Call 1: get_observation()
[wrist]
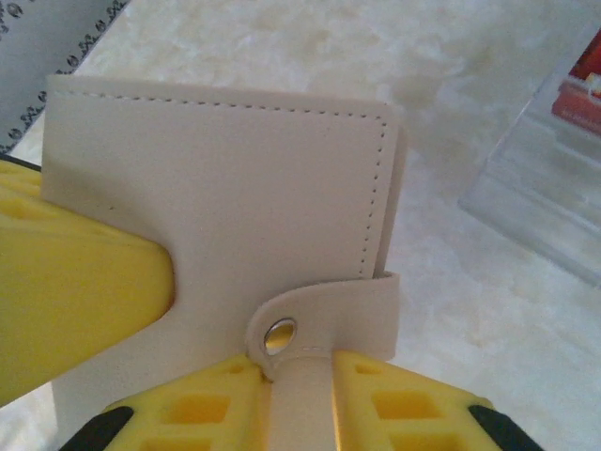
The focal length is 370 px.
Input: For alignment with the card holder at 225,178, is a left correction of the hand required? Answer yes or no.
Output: Yes
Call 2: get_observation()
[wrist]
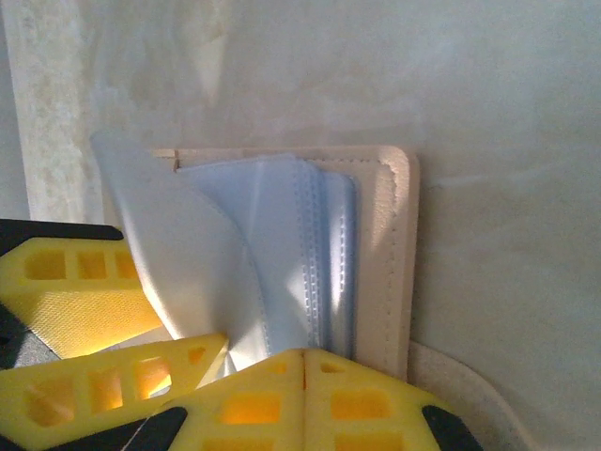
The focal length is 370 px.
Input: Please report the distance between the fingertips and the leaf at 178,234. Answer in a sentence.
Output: The fingertips are 51 millimetres from the leaf at 178,234.
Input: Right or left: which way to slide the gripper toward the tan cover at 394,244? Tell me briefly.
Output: Right.
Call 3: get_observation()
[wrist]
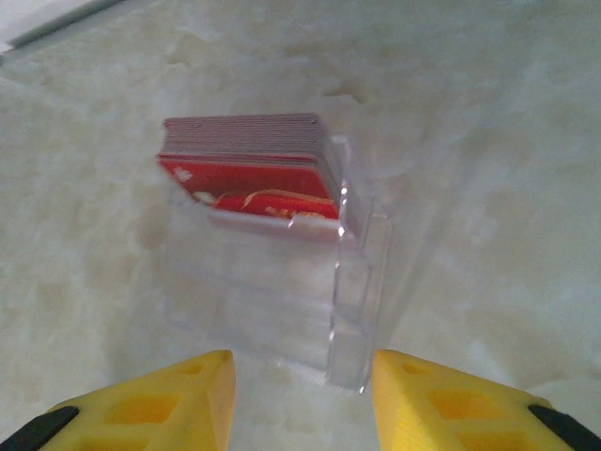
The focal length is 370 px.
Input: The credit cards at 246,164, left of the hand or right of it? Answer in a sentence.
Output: I'd say left.
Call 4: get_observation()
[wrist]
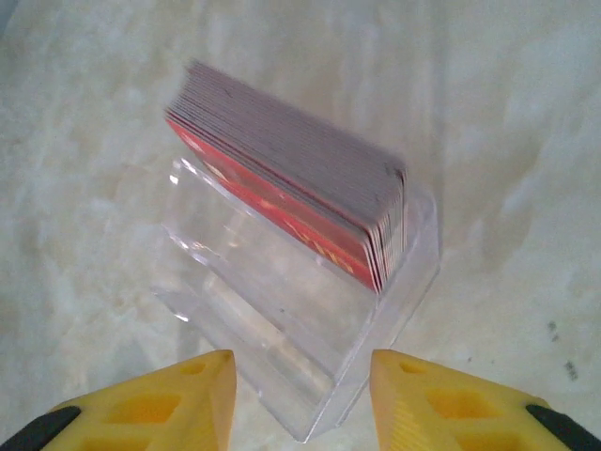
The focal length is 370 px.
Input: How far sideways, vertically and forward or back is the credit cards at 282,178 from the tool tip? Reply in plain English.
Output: Should be 6 millimetres to the left, 41 millimetres up and 28 millimetres forward.
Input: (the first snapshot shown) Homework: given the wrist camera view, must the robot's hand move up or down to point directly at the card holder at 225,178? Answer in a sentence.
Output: Head up to aim at the card holder at 225,178.
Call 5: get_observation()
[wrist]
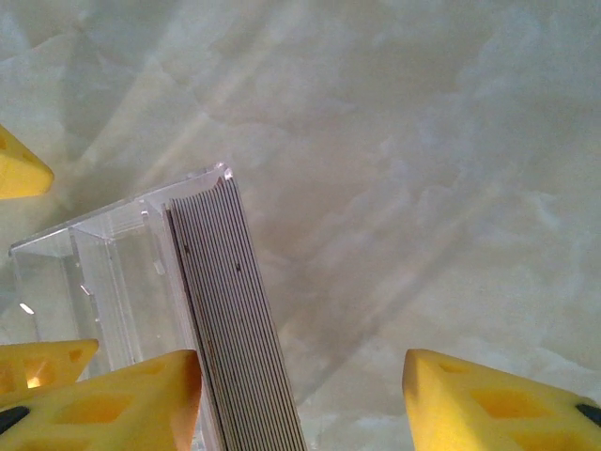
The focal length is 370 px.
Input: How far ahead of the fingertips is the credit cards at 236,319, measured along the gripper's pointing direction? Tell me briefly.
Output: 6 millimetres along the approach axis.
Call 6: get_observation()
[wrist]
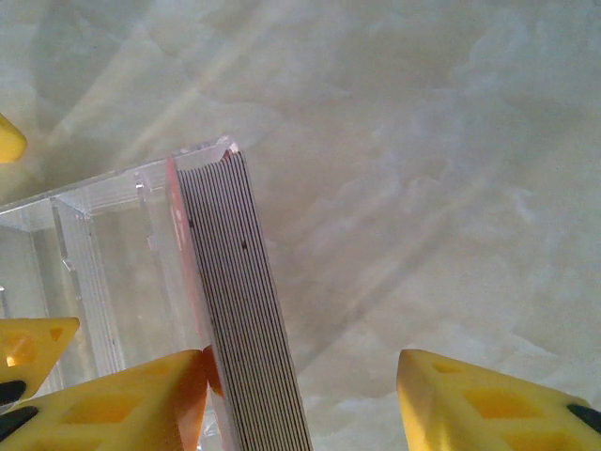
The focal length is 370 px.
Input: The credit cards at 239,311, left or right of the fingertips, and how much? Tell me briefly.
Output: Should be 16 millimetres to the left.
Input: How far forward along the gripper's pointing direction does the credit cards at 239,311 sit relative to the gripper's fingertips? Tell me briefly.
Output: About 6 millimetres, forward only.
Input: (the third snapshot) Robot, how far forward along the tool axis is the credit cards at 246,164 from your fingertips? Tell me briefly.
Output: Roughly 71 millimetres.
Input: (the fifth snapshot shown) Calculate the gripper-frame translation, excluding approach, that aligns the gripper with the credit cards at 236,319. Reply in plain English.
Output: 17 millimetres to the left and 11 millimetres up to line up with the credit cards at 236,319.
